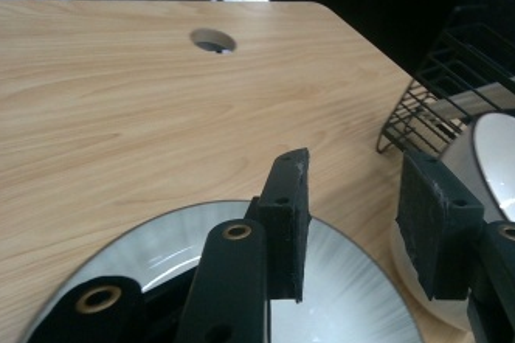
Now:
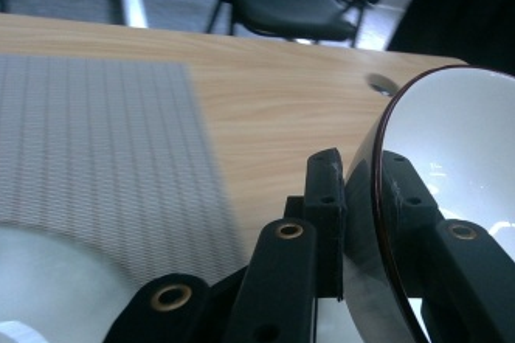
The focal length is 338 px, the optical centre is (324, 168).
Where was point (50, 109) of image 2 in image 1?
out of view
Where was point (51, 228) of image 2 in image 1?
out of view
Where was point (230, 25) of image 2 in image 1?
out of view
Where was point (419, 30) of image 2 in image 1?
out of view
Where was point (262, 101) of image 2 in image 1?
[16, 83]
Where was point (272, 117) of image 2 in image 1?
[31, 102]
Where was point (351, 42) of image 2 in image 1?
[216, 2]
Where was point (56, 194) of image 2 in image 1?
out of view
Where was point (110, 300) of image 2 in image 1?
out of view
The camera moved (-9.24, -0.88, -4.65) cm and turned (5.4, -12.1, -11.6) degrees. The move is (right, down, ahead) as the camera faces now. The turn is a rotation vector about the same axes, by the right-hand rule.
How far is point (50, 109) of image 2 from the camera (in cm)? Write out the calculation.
Same point in image 1: out of view, so can't triangulate
Depth by eye ≈ 24.7 cm
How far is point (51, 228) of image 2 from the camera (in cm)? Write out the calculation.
Same point in image 1: out of view, so can't triangulate
Depth by eye ≈ 19.5 cm
